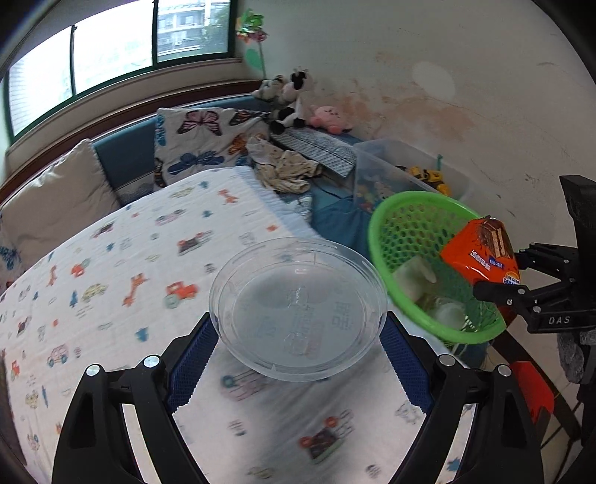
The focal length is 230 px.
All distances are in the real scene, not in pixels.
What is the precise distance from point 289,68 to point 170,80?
34.84 inches

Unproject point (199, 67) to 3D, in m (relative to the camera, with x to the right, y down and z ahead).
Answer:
(-0.744, -1.412, 1.187)

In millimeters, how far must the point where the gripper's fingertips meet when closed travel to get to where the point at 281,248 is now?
41

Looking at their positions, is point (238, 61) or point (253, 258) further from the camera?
point (238, 61)

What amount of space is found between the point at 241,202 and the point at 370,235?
0.708 ft

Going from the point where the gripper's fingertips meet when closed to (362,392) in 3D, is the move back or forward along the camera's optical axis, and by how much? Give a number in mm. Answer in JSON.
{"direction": "forward", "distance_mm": 50}

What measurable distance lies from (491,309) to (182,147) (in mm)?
1153

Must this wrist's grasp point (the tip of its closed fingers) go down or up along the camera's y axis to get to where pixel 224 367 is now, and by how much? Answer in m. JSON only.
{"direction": "down", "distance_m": 0.073}

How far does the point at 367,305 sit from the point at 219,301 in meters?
0.084

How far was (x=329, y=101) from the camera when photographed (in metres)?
1.038

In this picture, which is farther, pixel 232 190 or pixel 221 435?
pixel 232 190

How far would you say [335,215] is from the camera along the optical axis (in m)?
0.847

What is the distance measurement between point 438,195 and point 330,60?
1044 millimetres

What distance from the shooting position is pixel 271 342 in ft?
0.366

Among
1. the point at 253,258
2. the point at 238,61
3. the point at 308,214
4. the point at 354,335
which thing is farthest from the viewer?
the point at 238,61

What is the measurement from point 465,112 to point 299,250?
3.044 ft

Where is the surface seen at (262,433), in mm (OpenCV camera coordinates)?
(-30, 154, 150)

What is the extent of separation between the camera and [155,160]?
844mm

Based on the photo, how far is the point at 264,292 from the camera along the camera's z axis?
0.129m

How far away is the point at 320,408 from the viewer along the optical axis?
0.556 feet

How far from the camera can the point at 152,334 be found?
0.202 m

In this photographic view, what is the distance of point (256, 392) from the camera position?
0.177m

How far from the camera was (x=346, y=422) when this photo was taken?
16.0 centimetres

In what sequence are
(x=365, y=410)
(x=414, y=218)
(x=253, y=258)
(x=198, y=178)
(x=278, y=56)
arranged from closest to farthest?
(x=253, y=258) < (x=365, y=410) < (x=414, y=218) < (x=198, y=178) < (x=278, y=56)

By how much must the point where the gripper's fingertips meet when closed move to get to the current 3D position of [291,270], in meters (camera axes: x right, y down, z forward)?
(-0.003, -0.025, 0.006)

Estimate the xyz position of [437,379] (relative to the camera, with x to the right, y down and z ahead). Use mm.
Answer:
(49, 45, 61)

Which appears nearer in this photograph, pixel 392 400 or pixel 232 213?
pixel 392 400
